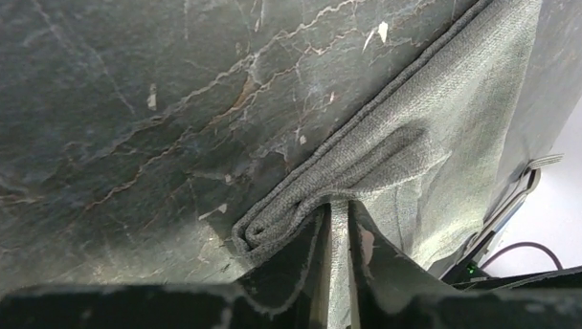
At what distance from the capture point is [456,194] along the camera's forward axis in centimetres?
26.1

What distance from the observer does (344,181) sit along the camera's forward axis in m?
0.154

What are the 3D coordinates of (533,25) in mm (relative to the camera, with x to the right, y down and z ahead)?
(114, -66, 180)

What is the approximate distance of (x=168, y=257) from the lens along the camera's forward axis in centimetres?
11.5

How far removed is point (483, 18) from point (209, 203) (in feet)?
0.420

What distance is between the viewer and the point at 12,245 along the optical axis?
0.083m

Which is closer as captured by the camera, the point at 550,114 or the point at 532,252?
the point at 550,114

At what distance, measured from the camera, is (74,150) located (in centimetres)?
8.1

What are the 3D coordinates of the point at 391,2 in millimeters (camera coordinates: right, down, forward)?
(31, -49, 121)

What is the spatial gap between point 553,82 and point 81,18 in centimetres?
41.5

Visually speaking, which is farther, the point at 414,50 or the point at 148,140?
the point at 414,50

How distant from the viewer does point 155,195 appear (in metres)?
0.100

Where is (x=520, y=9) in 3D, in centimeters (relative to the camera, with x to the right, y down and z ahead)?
(9.7, -6.6, 16.3)

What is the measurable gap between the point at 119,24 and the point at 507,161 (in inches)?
16.67

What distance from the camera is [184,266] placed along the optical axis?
122 millimetres

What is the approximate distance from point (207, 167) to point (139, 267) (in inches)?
1.20

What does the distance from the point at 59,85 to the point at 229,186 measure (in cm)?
5.2

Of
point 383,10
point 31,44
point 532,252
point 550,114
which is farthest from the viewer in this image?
point 532,252

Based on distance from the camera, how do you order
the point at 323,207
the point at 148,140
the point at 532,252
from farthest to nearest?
the point at 532,252, the point at 323,207, the point at 148,140

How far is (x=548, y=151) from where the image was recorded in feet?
2.086

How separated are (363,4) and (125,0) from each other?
0.214 ft

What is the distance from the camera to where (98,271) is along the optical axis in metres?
0.101

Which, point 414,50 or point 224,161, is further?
point 414,50
